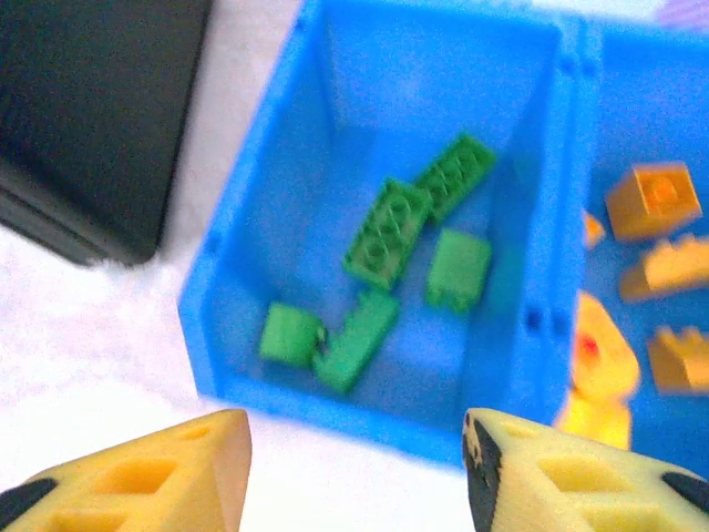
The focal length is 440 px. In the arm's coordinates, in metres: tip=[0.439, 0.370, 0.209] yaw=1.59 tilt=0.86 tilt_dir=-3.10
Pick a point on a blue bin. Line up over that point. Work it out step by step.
Blue bin: at (378, 82)
Spot straight below the gripper: (364, 442)
Offset right in the picture ≈ 0.015 m
Offset up in the picture ≈ 0.235 m
Picture right, in the arm's axes = (cos(yaw), sin(yaw)) = (cos(1.59), sin(1.59)) = (-0.019, 1.000)
Picture up, in the arm's axes = (-sin(yaw), cos(yaw)) = (-1.000, -0.019)
Move = offset right × picture right + offset up × picture up = 0.015 × (-0.019, 1.000) + 0.235 × (-1.000, -0.019) = (-0.235, 0.011) m
Target = tip + move = (0.439, 0.370) + (-0.235, 0.011) = (0.204, 0.381) m
Length of the move = √((-0.235)² + 0.011²) = 0.235 m
Lined up already (within 0.02 m)? 0.235 ≥ 0.02, so no
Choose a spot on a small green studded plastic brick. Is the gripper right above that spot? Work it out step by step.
Small green studded plastic brick: at (461, 261)
Spot straight below the gripper: (364, 442)
Offset right in the picture ≈ 0.061 m
Offset up in the picture ≈ 0.103 m
Picture right, in the arm's axes = (cos(yaw), sin(yaw)) = (cos(1.59), sin(1.59)) = (-0.019, 1.000)
Picture up, in the arm's axes = (-sin(yaw), cos(yaw)) = (-1.000, -0.019)
Move = offset right × picture right + offset up × picture up = 0.061 × (-0.019, 1.000) + 0.103 × (-1.000, -0.019) = (-0.104, 0.059) m
Target = tip + move = (0.439, 0.370) + (-0.104, 0.059) = (0.335, 0.429) m
Length of the move = √((-0.104)² + 0.059²) = 0.120 m
Lined up (within 0.02 m)? 0.120 ≥ 0.02, so no
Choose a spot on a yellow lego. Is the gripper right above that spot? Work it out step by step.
Yellow lego: at (654, 202)
Spot straight below the gripper: (364, 442)
Offset right in the picture ≈ 0.180 m
Offset up in the picture ≈ 0.134 m
Picture right, in the arm's axes = (cos(yaw), sin(yaw)) = (cos(1.59), sin(1.59)) = (-0.019, 1.000)
Picture up, in the arm's axes = (-sin(yaw), cos(yaw)) = (-1.000, -0.019)
Move = offset right × picture right + offset up × picture up = 0.180 × (-0.019, 1.000) + 0.134 × (-1.000, -0.019) = (-0.137, 0.177) m
Target = tip + move = (0.439, 0.370) + (-0.137, 0.177) = (0.302, 0.547) m
Length of the move = √((-0.137)² + 0.177²) = 0.224 m
Lined up (within 0.02 m)? 0.224 ≥ 0.02, so no
